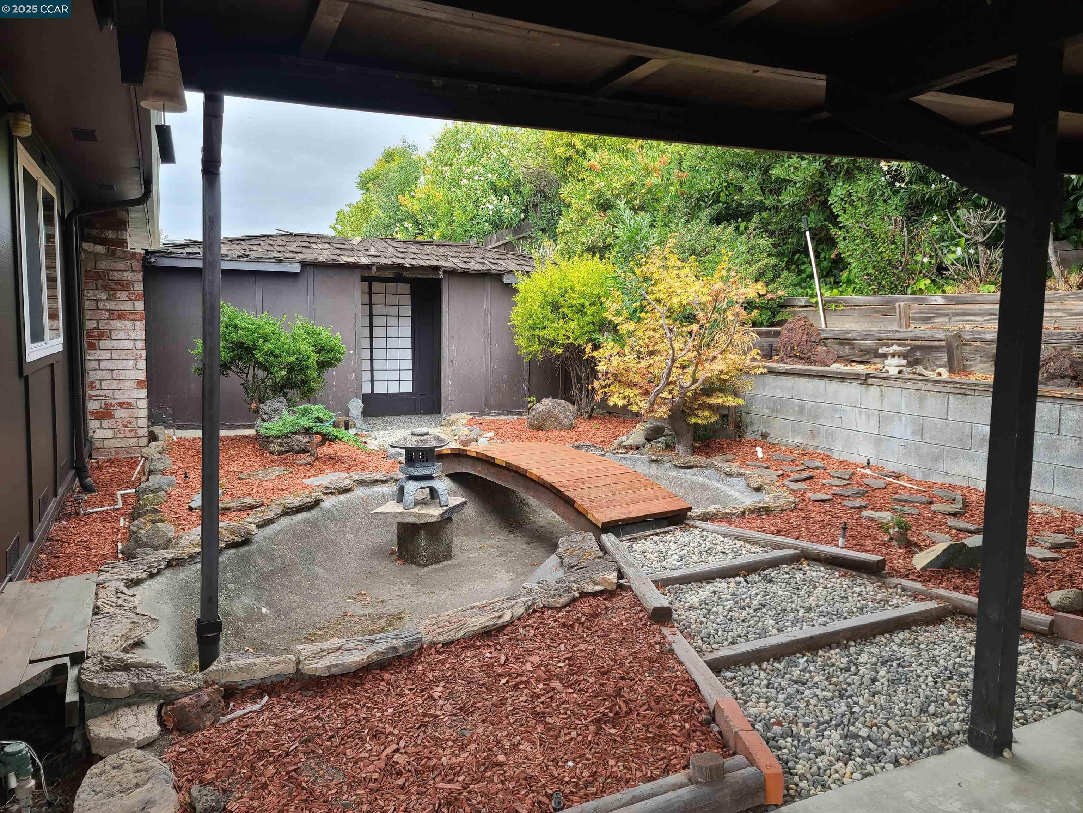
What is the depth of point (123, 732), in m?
2.465
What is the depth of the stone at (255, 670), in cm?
275.0
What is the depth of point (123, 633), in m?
2.945
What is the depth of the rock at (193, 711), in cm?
260.0
